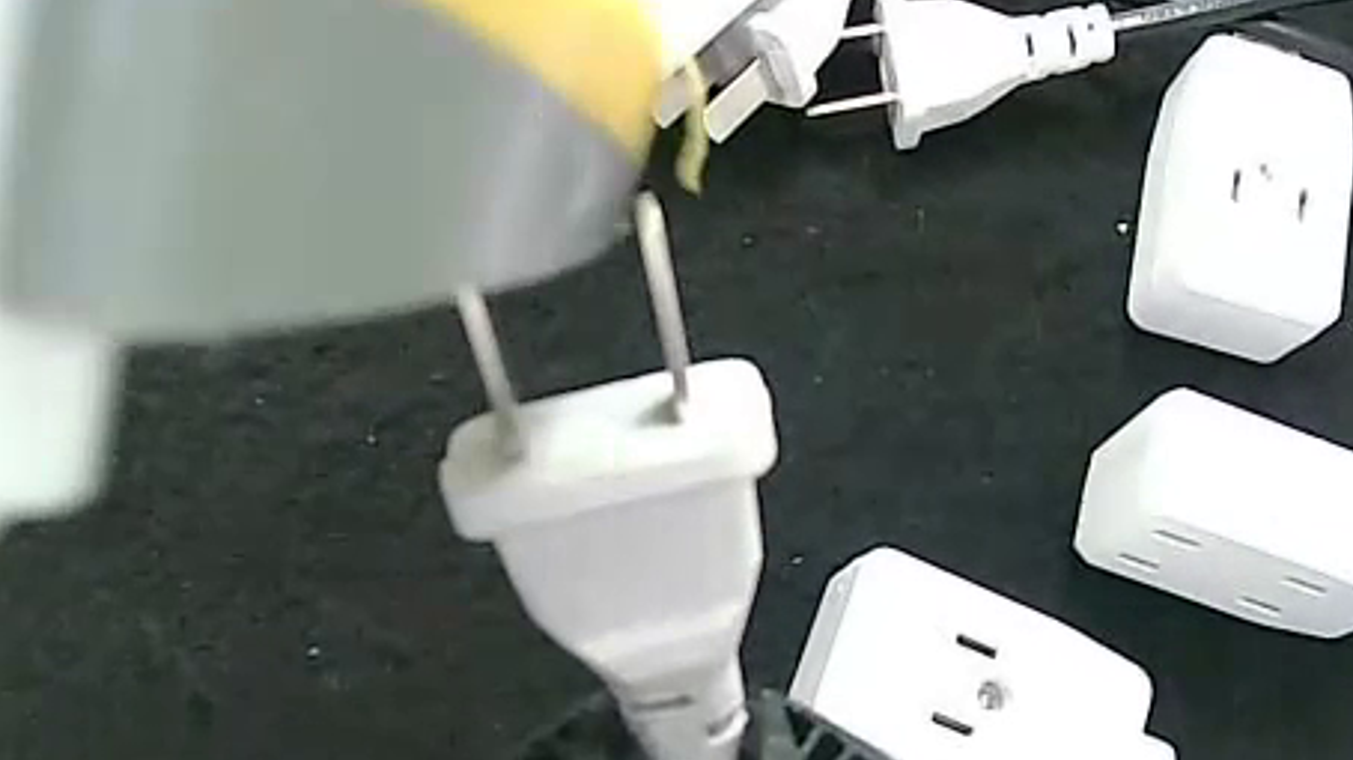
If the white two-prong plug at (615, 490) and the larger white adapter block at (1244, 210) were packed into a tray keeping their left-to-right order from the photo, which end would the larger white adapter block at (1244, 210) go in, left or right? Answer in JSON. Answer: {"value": "right"}
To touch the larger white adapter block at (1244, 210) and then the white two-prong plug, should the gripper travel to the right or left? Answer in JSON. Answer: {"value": "left"}
